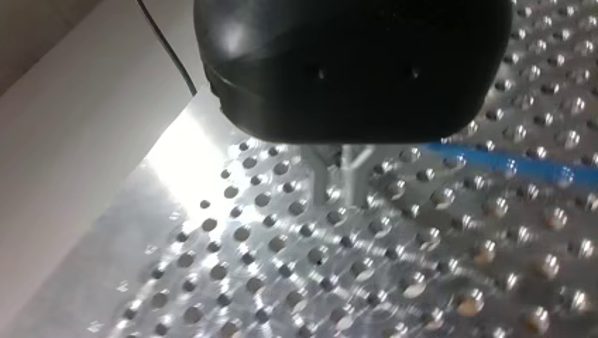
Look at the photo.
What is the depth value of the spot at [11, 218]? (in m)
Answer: About 1.39 metres.
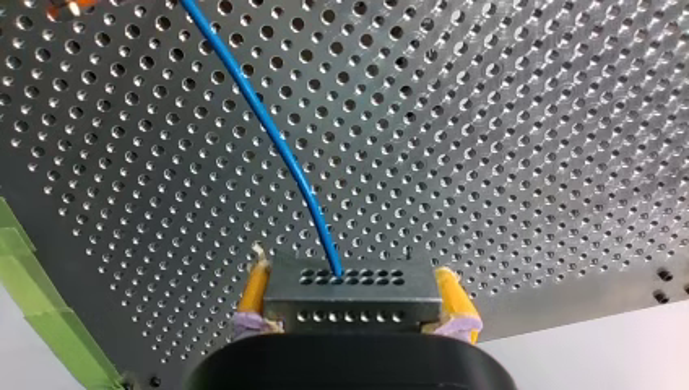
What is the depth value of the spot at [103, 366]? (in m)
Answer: About 0.47 metres.
